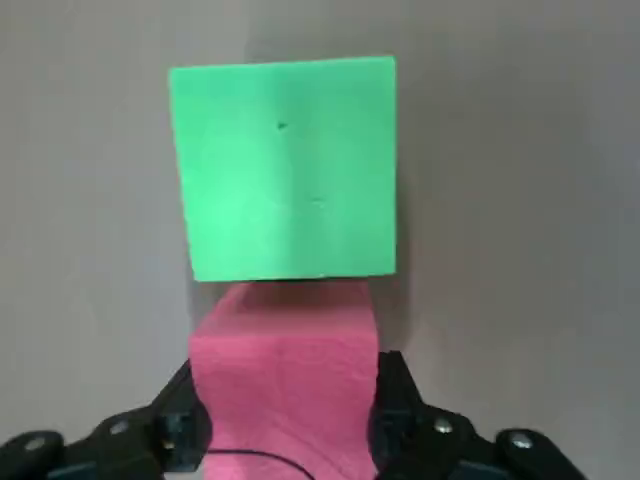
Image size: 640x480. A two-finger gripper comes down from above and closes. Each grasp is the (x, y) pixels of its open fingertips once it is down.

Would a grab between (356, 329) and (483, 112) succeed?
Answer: No

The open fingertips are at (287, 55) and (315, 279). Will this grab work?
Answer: Yes

